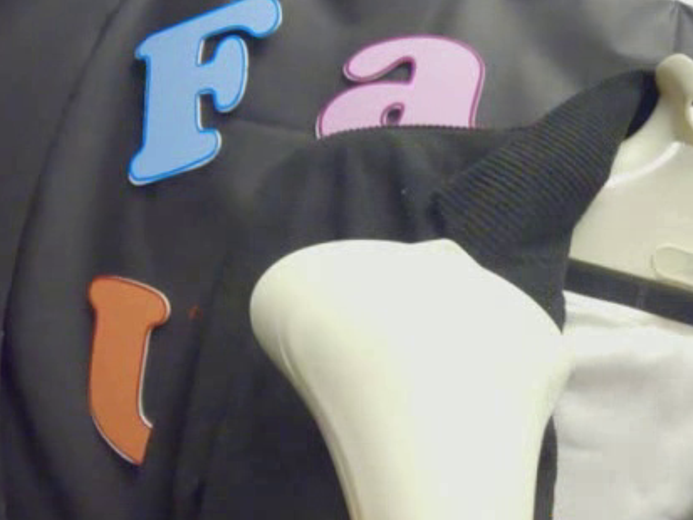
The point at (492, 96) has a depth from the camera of 0.650 metres.
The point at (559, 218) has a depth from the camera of 0.192 metres.
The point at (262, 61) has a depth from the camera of 0.777 metres.
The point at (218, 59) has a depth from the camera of 0.800 metres.
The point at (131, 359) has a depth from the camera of 0.751 metres.
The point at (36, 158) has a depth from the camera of 0.814 metres.
